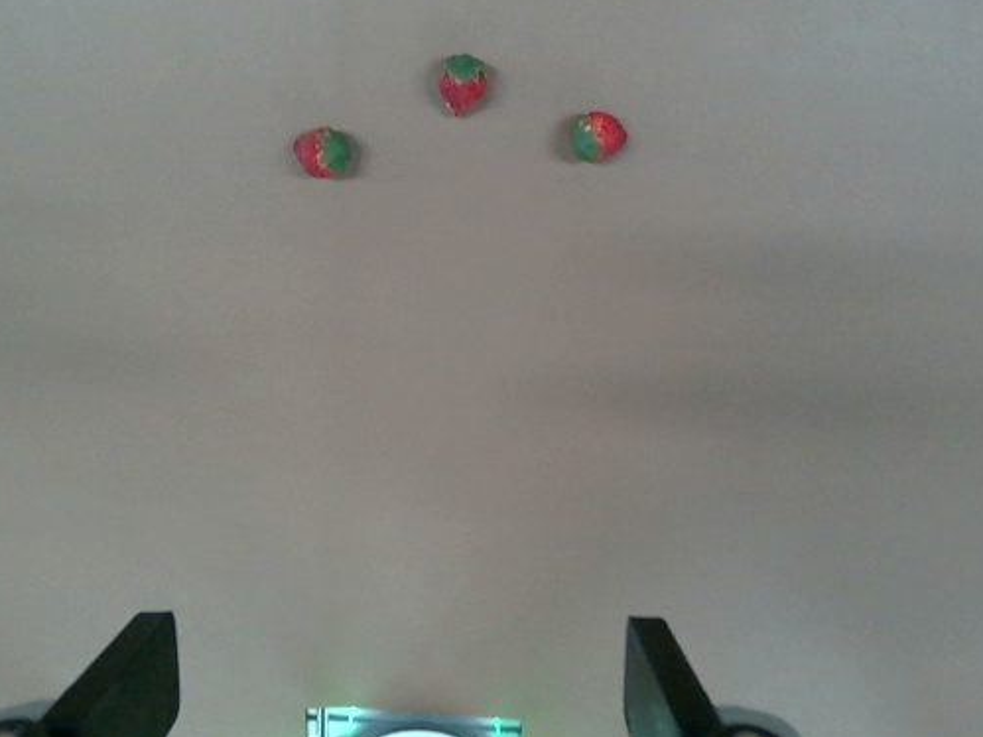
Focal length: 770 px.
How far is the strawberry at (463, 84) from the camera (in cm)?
45.7
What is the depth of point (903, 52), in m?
0.481
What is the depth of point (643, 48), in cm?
48.2
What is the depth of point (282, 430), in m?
0.586
